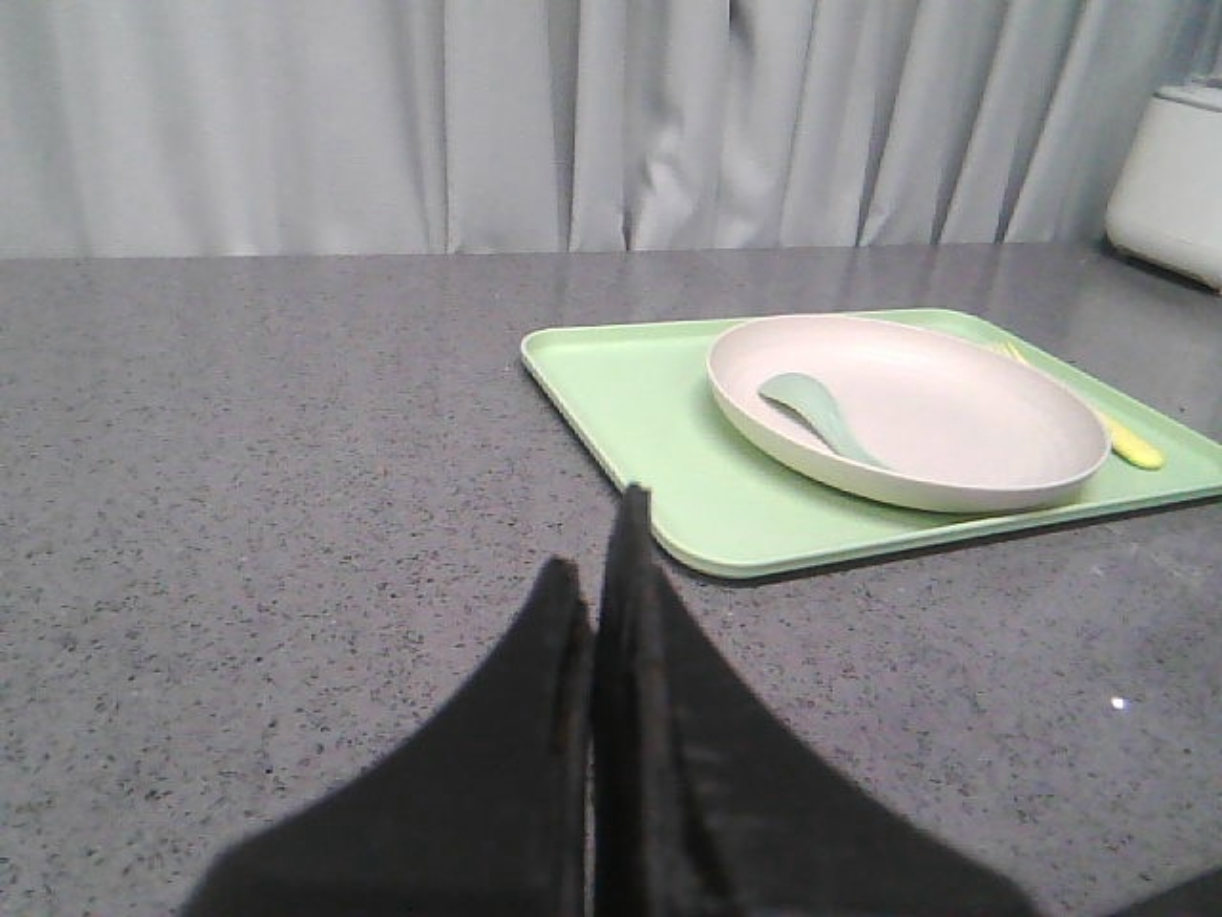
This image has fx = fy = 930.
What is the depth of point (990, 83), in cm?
92.7
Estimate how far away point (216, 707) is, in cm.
31.9
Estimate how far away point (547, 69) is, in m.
0.749
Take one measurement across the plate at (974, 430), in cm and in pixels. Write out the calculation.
Actual size ≈ 21.5 cm
Edges: (709, 376), (1106, 456)
Size in pixels = √((1106 − 709)² + (456 − 376)²) = 405 px
